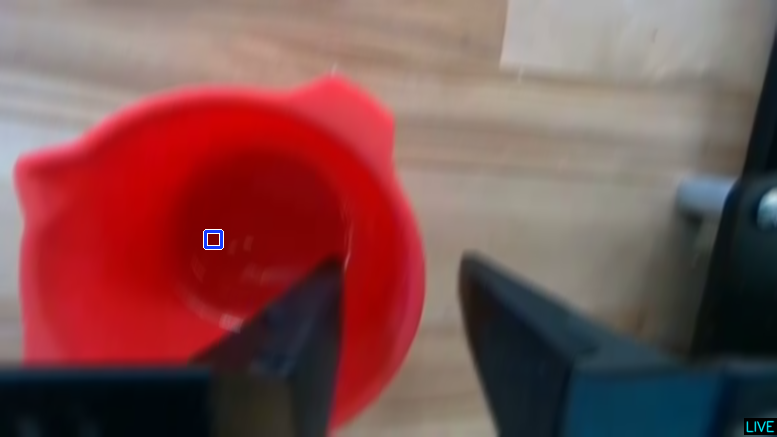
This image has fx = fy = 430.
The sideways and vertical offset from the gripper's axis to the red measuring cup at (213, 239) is 54 mm left and 2 mm up.
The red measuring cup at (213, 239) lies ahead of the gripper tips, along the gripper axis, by 15 mm.
